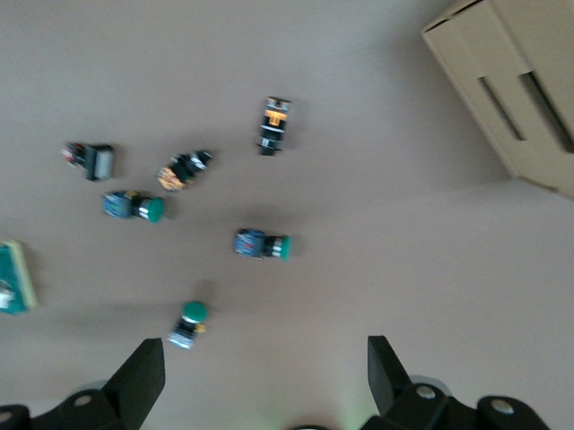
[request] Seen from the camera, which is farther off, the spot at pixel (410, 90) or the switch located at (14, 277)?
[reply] switch located at (14, 277)
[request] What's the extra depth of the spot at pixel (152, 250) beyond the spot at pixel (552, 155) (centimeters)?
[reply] 19.8
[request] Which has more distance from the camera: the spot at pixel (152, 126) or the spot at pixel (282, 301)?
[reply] spot at pixel (282, 301)
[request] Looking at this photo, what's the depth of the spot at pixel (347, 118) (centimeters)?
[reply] 47.0
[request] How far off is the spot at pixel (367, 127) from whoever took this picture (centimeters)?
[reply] 47.3
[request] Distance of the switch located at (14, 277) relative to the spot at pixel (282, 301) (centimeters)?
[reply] 43.5
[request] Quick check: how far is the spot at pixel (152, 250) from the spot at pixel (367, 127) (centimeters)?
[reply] 37.7
